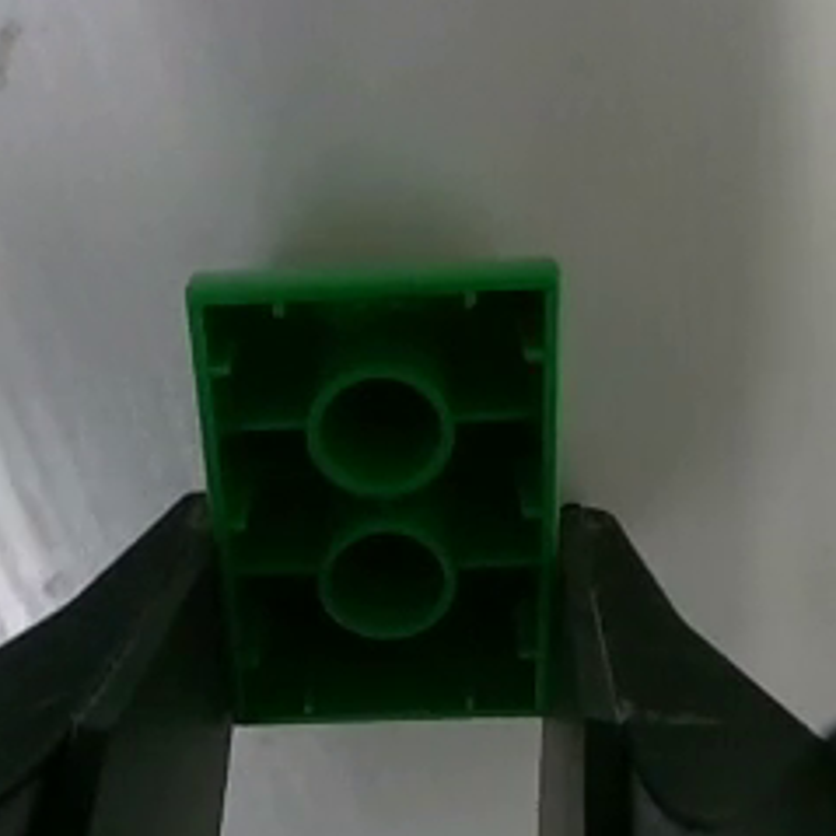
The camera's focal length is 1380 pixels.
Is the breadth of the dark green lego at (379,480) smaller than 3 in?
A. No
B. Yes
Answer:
B. Yes
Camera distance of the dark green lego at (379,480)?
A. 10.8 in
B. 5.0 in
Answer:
B. 5.0 in
